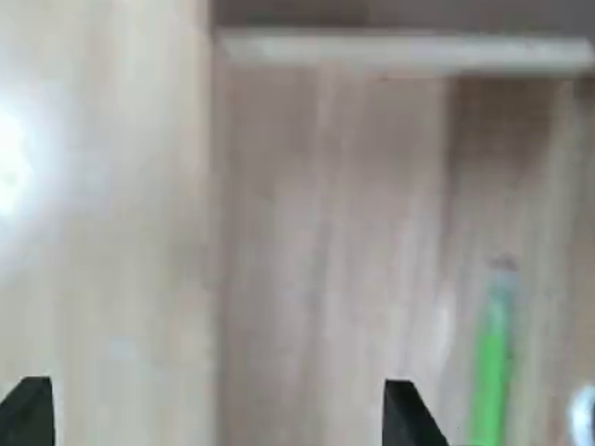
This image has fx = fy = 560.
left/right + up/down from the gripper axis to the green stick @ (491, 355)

right by 14 centimetres / down by 6 centimetres

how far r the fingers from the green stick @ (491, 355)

approximately 22 centimetres

